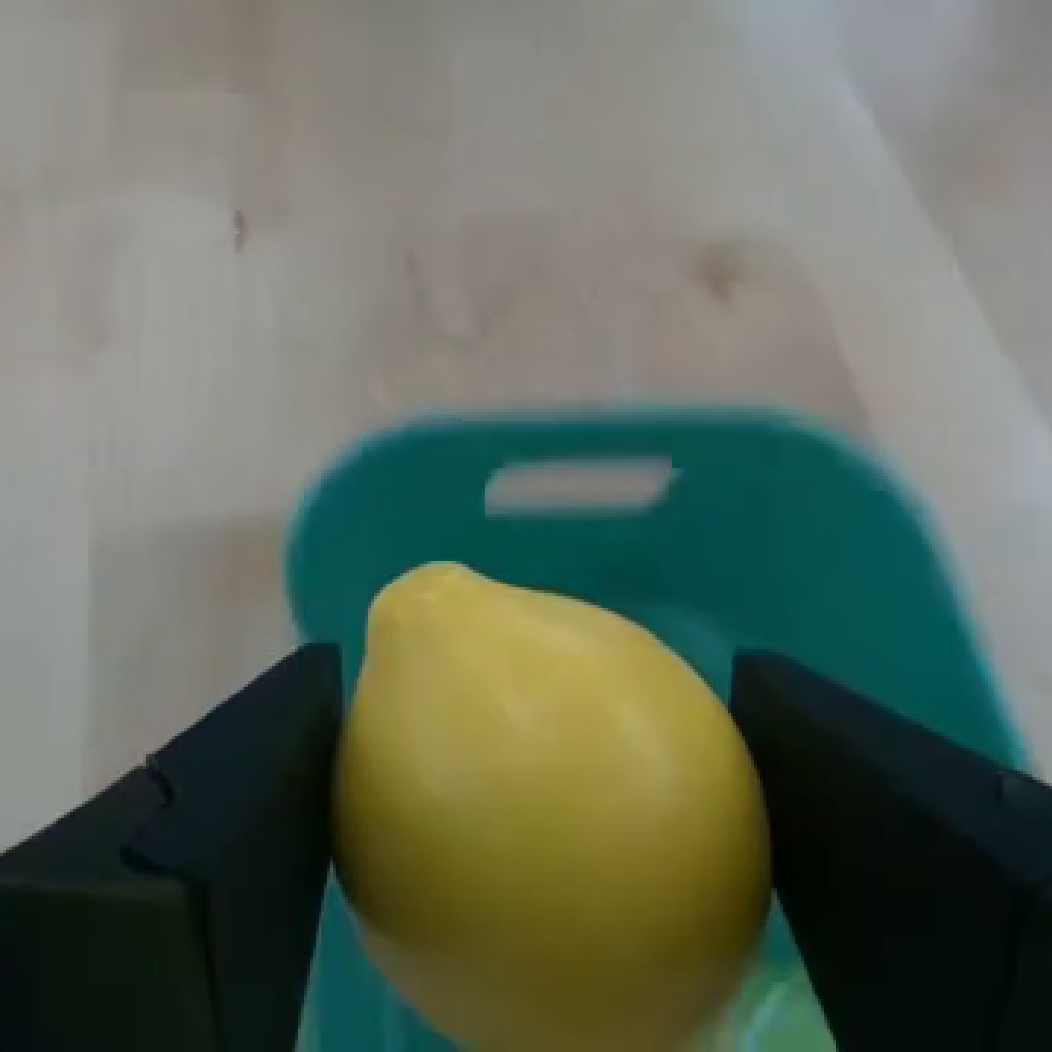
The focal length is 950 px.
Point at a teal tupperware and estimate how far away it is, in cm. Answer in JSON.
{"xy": [775, 556], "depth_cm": 17.4}
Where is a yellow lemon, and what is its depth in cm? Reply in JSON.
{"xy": [550, 819], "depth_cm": 8.3}
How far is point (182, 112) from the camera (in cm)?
27.9
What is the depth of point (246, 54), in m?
0.29
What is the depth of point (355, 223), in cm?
26.2
